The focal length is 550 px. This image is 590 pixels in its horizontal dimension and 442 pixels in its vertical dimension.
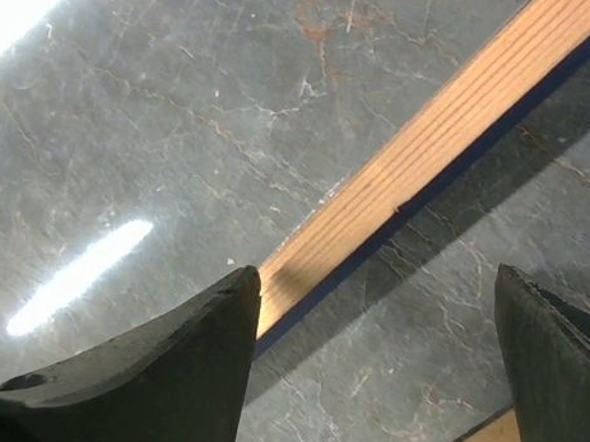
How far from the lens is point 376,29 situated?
17.7 centimetres

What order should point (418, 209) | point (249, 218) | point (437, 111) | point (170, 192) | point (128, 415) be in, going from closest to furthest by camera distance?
point (128, 415), point (437, 111), point (418, 209), point (249, 218), point (170, 192)

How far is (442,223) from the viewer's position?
16.5 cm

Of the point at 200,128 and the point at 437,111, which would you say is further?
the point at 200,128

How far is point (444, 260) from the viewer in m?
0.165

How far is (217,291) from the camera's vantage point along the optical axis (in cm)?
12.5

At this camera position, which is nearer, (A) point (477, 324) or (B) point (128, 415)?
(B) point (128, 415)

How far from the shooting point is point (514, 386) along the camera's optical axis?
11.9 centimetres

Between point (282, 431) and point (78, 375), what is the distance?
0.130 metres

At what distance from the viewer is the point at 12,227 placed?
0.914 feet

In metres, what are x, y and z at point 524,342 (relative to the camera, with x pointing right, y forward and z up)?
(0.048, 0.111, -0.026)

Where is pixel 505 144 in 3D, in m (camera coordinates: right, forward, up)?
(0.062, 0.155, 0.023)

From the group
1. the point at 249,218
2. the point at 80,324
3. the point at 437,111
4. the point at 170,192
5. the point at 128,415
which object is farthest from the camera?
the point at 80,324

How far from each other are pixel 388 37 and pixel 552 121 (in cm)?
6.0

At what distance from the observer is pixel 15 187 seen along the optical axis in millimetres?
277

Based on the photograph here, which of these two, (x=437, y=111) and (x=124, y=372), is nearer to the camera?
(x=124, y=372)

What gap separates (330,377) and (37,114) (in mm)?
183

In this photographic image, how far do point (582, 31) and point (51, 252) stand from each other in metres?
0.233

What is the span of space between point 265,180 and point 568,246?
0.345ft

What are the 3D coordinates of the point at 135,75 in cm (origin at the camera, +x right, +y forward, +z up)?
(-6.3, 23.6, 5.9)

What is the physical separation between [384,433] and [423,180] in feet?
0.280

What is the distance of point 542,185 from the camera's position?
0.149 m

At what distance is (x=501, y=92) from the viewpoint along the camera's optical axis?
133mm
